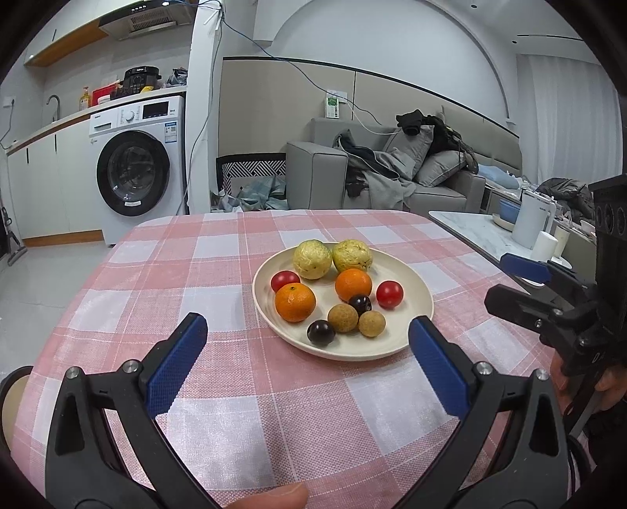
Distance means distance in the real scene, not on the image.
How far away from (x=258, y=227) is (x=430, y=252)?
0.369 m

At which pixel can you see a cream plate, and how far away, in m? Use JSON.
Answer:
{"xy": [415, 285], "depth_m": 0.307}

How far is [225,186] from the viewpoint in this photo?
2152mm

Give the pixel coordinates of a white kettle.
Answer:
[533, 219]

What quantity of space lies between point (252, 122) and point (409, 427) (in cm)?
237.2

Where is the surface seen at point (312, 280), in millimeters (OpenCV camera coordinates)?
(7, 48, 341)

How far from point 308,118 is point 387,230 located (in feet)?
6.668

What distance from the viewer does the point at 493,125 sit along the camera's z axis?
237.0 cm

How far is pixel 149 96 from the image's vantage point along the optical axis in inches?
39.65

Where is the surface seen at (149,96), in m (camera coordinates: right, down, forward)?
(-0.955, -0.902, 1.010)

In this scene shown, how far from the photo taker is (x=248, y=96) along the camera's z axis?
1.887m

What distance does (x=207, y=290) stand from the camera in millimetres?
309

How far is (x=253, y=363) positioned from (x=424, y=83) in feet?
10.339

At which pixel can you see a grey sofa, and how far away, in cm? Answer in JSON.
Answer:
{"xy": [439, 197], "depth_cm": 158.5}

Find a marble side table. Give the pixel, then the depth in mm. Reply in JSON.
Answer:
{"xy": [482, 234], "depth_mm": 884}

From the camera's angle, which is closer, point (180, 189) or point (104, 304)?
point (104, 304)

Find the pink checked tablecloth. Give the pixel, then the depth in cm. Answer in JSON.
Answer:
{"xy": [176, 274], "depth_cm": 33.5}

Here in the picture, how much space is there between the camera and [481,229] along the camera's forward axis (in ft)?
3.100

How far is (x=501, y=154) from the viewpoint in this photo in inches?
100.73

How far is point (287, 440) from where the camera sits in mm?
143

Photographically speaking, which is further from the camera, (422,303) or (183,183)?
(183,183)

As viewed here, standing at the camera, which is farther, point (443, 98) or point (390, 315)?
point (443, 98)

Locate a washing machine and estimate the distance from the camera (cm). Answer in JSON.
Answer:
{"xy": [133, 172], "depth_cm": 124.7}
